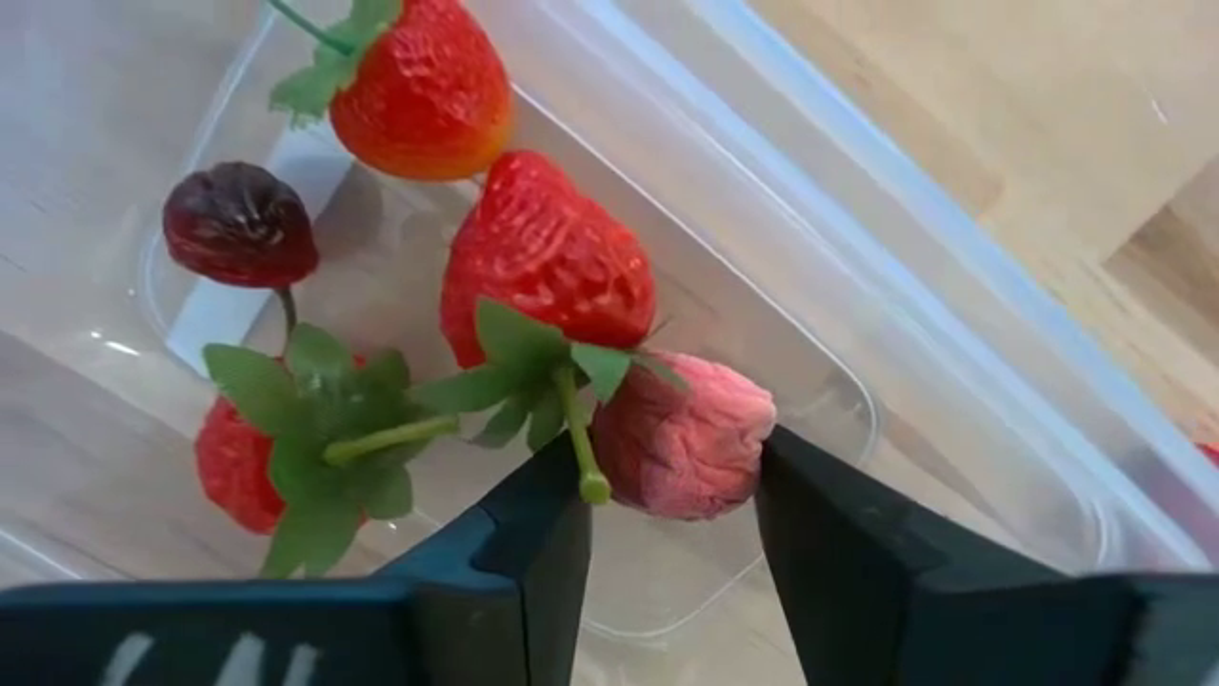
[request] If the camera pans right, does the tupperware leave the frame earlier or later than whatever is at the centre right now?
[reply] Later.
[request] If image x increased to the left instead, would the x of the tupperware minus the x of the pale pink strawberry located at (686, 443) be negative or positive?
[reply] Negative.
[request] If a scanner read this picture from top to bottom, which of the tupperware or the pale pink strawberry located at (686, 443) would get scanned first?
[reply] The tupperware.
